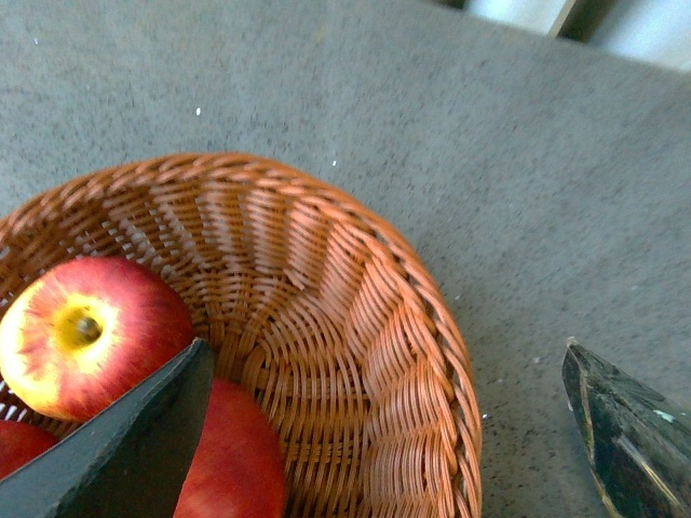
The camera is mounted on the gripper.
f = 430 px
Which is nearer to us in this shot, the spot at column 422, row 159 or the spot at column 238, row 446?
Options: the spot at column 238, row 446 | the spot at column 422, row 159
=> the spot at column 238, row 446
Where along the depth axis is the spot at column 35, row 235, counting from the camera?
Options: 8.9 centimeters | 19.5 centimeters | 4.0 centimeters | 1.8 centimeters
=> 19.5 centimeters
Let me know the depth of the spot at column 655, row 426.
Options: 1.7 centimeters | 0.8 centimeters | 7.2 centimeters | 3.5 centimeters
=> 7.2 centimeters
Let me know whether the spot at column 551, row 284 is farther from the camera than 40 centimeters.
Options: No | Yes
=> No
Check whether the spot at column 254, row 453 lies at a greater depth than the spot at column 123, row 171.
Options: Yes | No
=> No
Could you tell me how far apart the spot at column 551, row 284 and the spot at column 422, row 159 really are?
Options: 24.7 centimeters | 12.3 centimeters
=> 12.3 centimeters
